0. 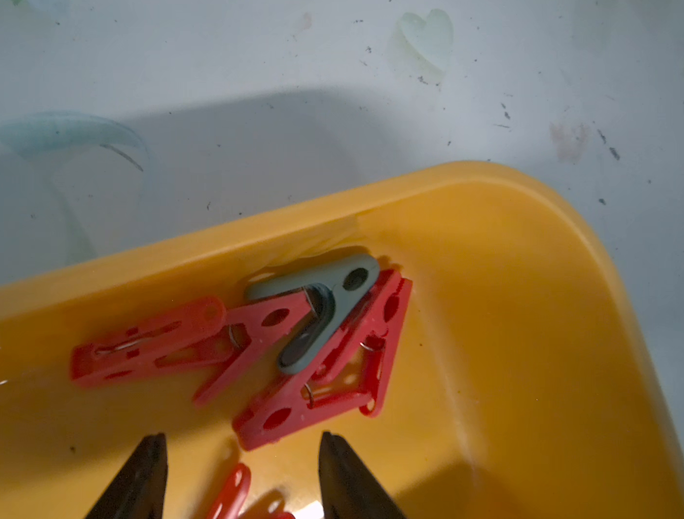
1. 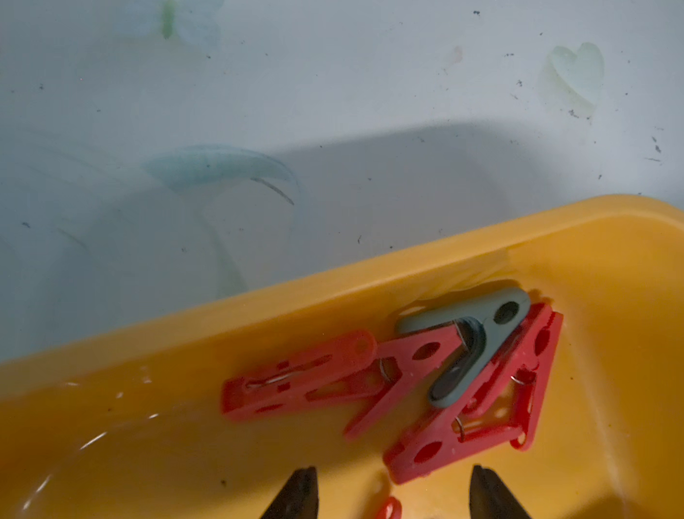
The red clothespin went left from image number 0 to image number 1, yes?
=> No.
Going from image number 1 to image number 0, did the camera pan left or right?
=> Right.
